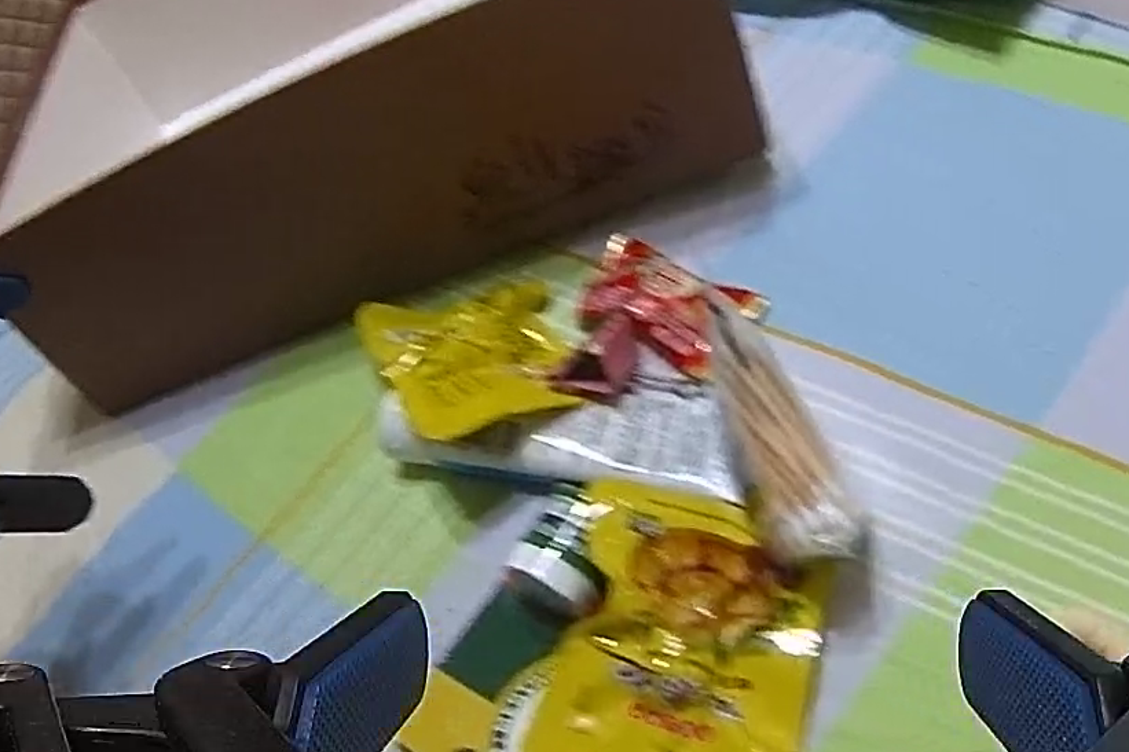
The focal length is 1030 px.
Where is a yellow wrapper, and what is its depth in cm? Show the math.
Position in the image: (674, 714)
Edge pixels: (566, 636), (810, 698)
Size in the image = sqrt((810 - 566)^2 + (698 - 636)^2) = 252 px
True size: about 7.4 cm
Depth = focal length * true size / size in the image = 1030 * 7.4 / 252 = 30.2 cm
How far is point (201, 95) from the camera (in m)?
0.580
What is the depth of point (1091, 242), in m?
0.374
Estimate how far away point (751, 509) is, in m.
0.319
